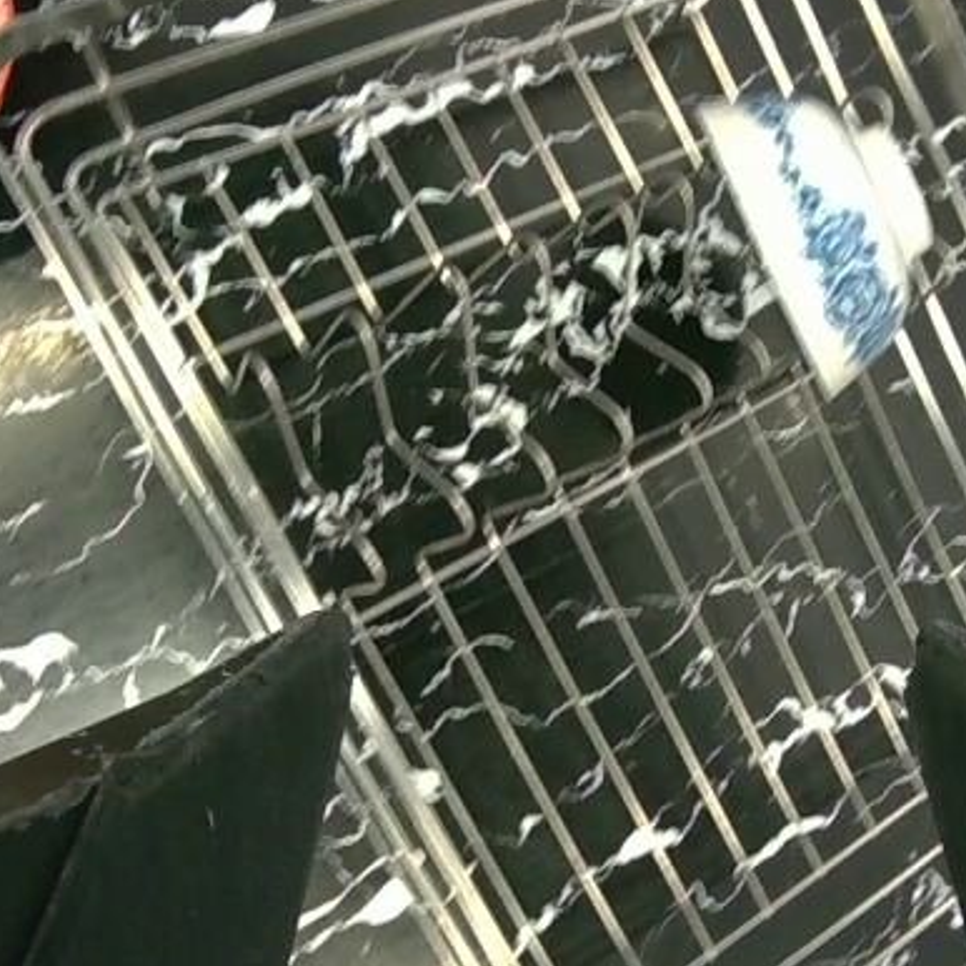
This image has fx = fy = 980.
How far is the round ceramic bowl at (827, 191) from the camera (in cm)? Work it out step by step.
True size ≈ 8.9 cm
Edges: (784, 98), (891, 338)
Size in pixels = sqrt((891 - 784)^2 + (338 - 98)^2) = 263 px
Depth = focal length * true size / size in pixels = 980 * 8.9 / 263 = 33.2 cm
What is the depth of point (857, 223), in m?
0.316
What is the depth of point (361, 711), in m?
0.384
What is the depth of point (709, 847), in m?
0.431
